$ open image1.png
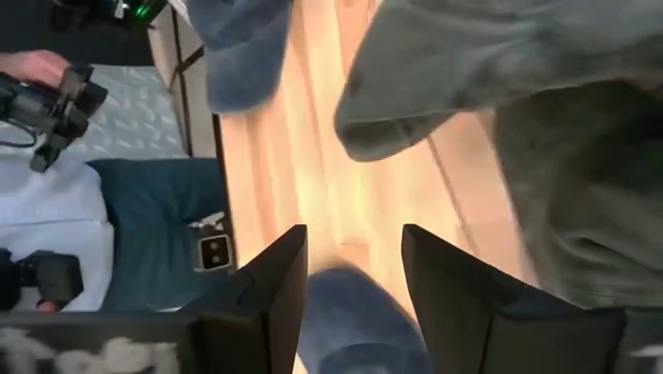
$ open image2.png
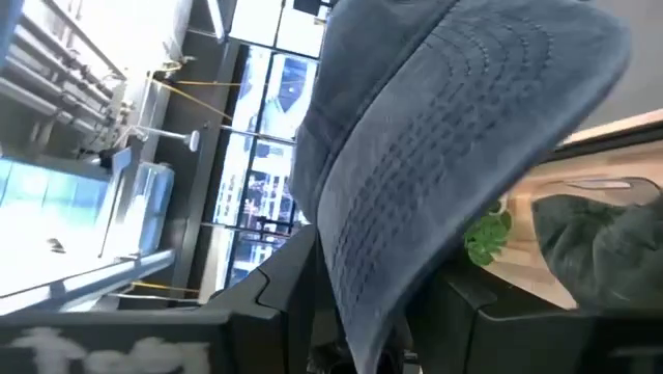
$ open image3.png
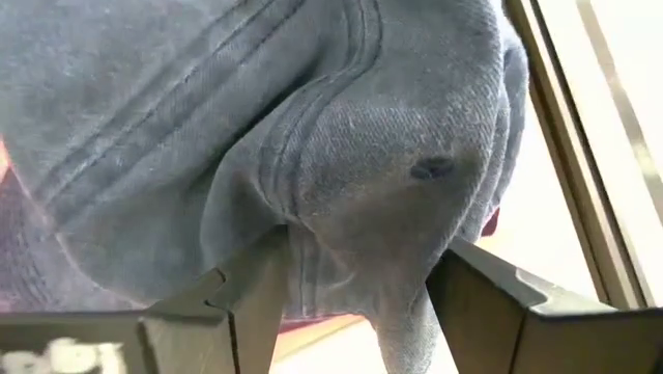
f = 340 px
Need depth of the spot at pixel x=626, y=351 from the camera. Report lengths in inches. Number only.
1.6

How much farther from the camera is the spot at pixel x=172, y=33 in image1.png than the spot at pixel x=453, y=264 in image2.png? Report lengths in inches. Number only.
87.5

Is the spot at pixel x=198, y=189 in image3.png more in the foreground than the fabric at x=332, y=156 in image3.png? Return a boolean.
false

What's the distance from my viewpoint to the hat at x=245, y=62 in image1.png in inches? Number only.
15.1

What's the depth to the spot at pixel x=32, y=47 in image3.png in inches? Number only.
3.6

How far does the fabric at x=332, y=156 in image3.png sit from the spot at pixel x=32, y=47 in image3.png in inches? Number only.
3.5

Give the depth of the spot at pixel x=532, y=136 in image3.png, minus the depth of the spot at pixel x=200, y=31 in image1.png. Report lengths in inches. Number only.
-5.8

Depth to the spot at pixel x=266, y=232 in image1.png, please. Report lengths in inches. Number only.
17.1

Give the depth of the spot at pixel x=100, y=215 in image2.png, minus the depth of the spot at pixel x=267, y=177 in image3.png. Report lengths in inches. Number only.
106.3

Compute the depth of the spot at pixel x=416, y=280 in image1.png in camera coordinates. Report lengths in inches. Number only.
3.7

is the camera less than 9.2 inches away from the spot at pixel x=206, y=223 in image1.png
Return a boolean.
false

